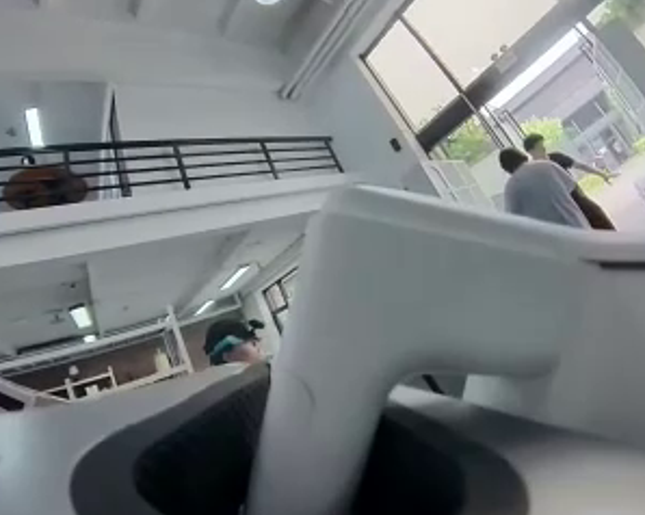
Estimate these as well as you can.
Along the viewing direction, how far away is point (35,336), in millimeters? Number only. 4805
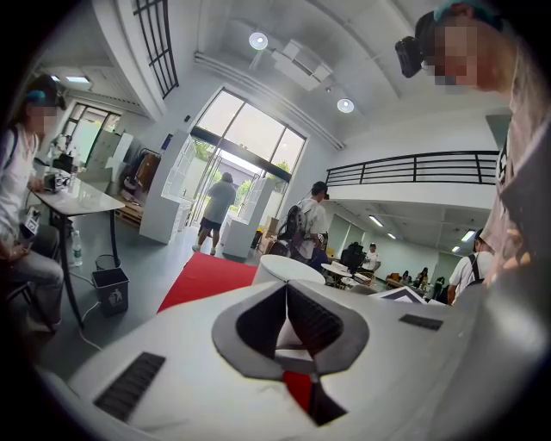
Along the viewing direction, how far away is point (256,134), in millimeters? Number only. 4013
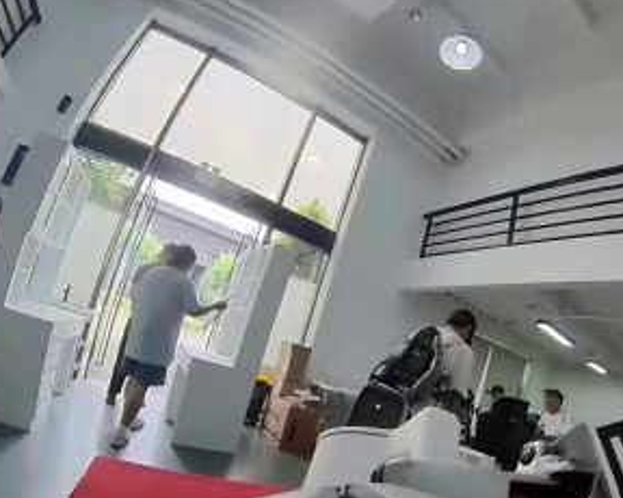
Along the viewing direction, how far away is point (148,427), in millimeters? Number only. 2514
